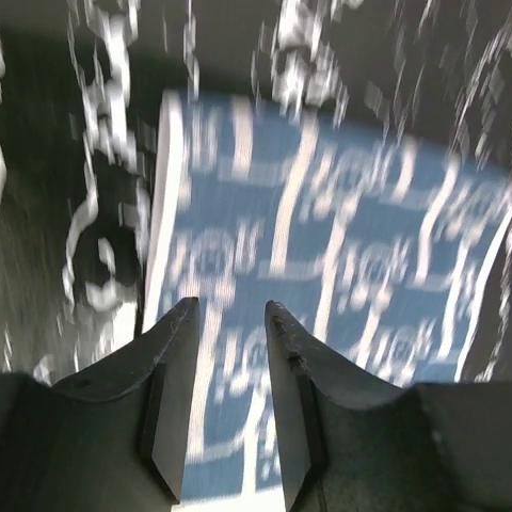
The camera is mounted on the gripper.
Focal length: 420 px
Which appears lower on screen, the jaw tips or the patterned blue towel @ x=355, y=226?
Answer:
the jaw tips
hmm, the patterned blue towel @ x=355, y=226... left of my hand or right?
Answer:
right
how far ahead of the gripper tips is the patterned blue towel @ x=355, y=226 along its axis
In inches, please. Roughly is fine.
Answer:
4
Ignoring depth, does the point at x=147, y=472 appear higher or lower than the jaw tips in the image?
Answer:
lower
